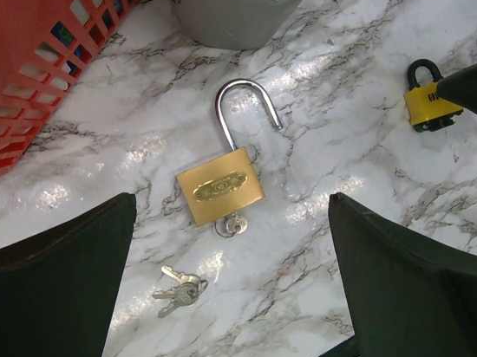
| lateral correction for the padlock seen at [431, 113] | Right. |
| the silver shackle separation from fingertips | 18.7 cm. |
